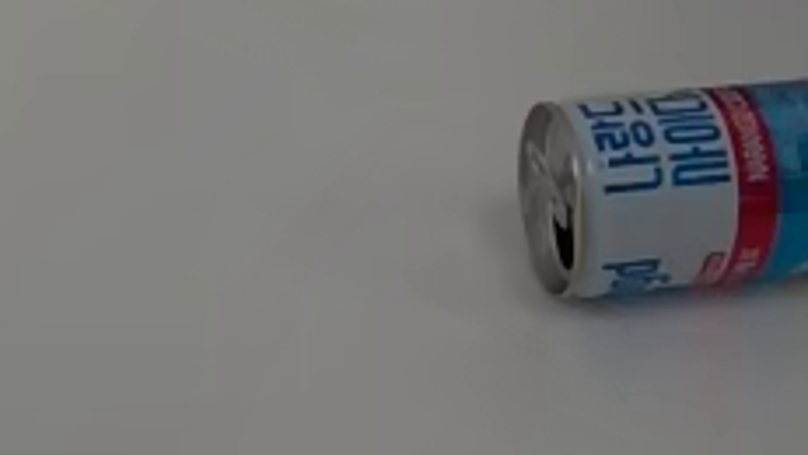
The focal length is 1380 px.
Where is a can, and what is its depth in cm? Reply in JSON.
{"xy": [788, 183], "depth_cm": 35.0}
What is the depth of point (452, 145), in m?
0.44
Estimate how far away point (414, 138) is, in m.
0.44
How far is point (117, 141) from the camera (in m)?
0.44
